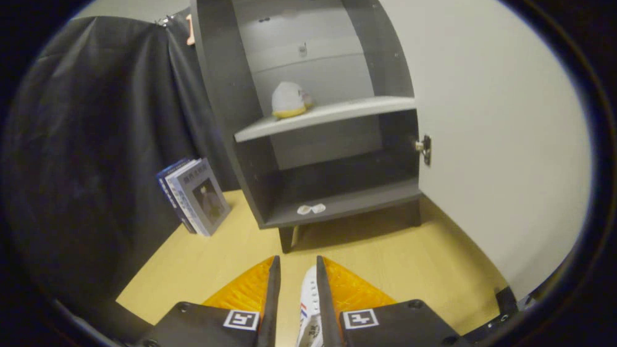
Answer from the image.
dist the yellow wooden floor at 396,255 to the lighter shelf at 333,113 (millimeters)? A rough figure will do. 351 millimetres.
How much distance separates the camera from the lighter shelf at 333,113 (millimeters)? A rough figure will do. 314 millimetres.
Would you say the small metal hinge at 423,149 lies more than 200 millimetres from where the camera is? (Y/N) Y.
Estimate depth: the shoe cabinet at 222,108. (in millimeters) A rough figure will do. 287 millimetres.
